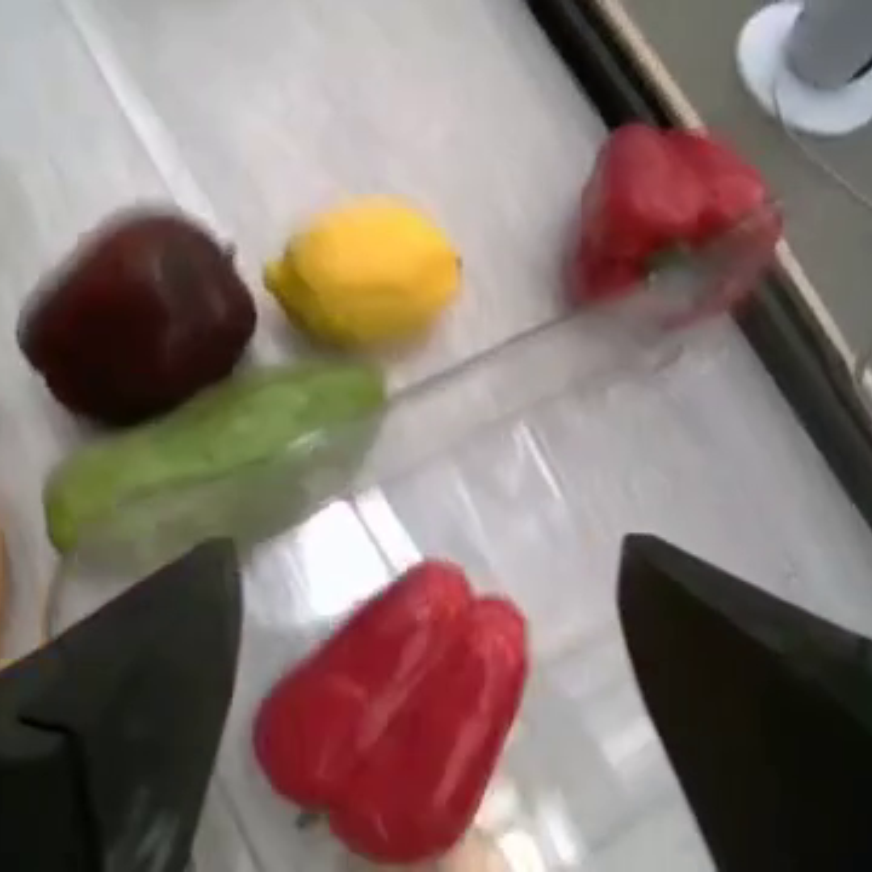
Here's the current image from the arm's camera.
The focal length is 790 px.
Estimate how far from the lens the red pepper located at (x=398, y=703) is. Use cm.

approx. 22.0cm

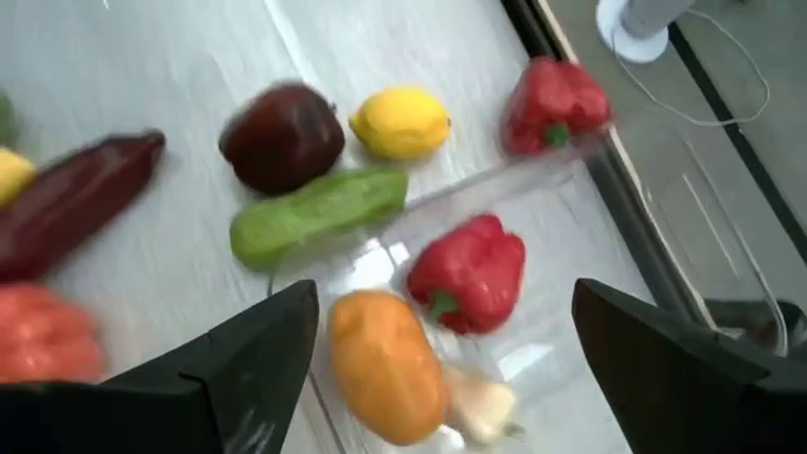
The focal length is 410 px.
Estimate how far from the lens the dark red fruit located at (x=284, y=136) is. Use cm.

approx. 24.5cm

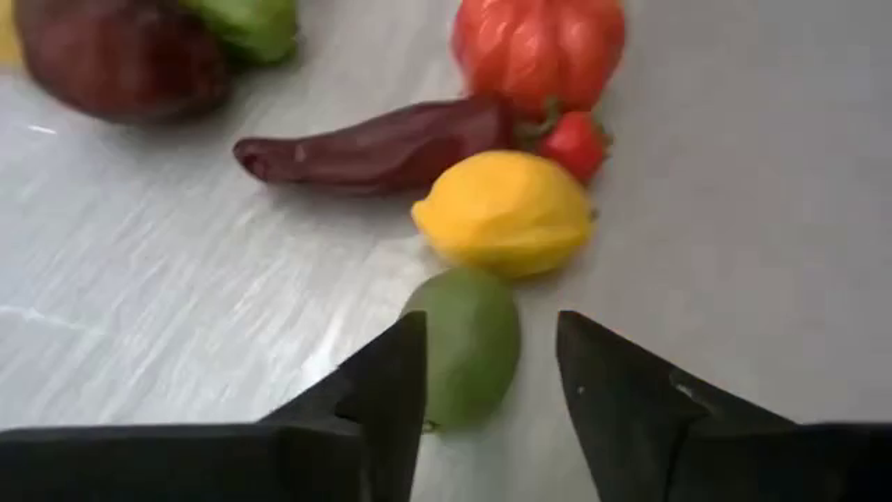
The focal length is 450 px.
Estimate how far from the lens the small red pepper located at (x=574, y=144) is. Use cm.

approx. 19.5cm

